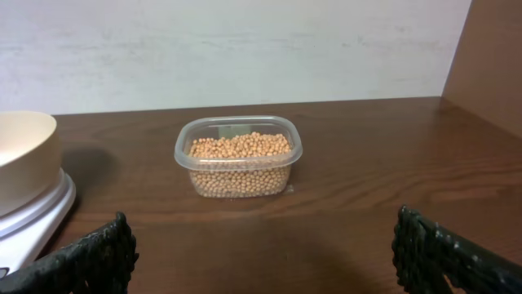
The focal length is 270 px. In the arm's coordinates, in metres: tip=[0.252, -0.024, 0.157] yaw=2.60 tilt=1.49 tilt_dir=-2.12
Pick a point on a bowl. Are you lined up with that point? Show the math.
Bowl: at (33, 162)
Going straight down, the gripper lands: below the picture
Gap right in the picture ~ -0.231 m
Gap up in the picture ~ 0.159 m
Picture right, in the arm's axes = (cos(yaw), sin(yaw)) = (cos(2.60), sin(2.60)) = (-0.857, 0.516)
Picture up, in the arm's axes = (-sin(yaw), cos(yaw)) = (-0.516, -0.857)
Move = gap right * picture right + gap up * picture up = -0.231 * (-0.857, 0.516) + 0.159 * (-0.516, -0.857) = (0.116, -0.255) m
Goal = tip + move = (0.252, -0.024) + (0.116, -0.255) = (0.368, -0.279) m
Length of the move = sqrt(0.116**2 + (-0.255)**2) = 0.280 m
Lined up (within 0.02 m)? 0.280 >= 0.02, so no
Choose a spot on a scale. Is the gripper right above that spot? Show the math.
Scale: at (29, 224)
Going straight down, the gripper lands: below the picture
Gap right in the picture ~ -0.248 m
Gap up in the picture ~ 0.139 m
Picture right, in the arm's axes = (cos(yaw), sin(yaw)) = (cos(2.60), sin(2.60)) = (-0.857, 0.516)
Picture up, in the arm's axes = (-sin(yaw), cos(yaw)) = (-0.516, -0.857)
Move = gap right * picture right + gap up * picture up = -0.248 * (-0.857, 0.516) + 0.139 * (-0.516, -0.857) = (0.141, -0.247) m
Goal = tip + move = (0.252, -0.024) + (0.141, -0.247) = (0.393, -0.271) m
Length of the move = sqrt(0.141**2 + (-0.247)**2) = 0.284 m
Lined up (within 0.02 m)? 0.284 >= 0.02, so no
